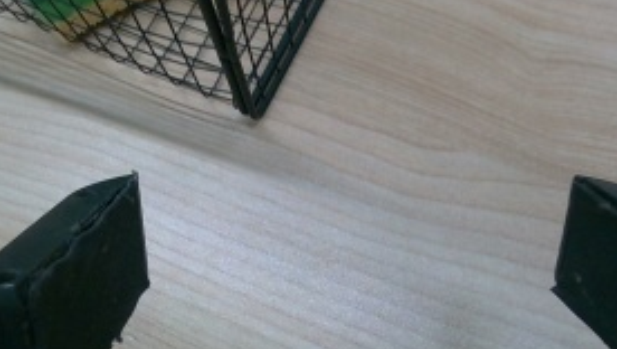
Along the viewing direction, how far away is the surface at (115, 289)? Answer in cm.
8.1 cm
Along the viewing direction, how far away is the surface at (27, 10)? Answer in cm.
20.7 cm
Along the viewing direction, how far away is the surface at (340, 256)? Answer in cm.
15.4 cm
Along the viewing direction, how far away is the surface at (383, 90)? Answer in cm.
17.8 cm
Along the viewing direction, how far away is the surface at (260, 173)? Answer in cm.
16.8 cm
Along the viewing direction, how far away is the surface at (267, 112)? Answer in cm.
17.7 cm
